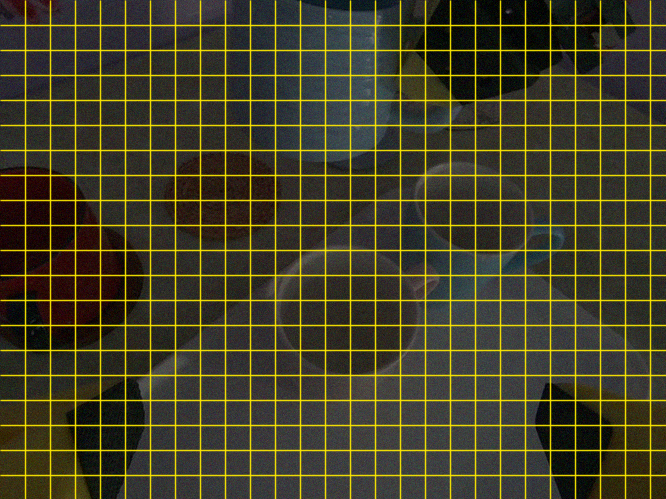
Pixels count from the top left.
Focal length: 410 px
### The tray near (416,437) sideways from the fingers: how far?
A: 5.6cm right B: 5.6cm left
A

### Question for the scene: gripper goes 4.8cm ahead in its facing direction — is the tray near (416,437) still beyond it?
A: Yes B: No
A

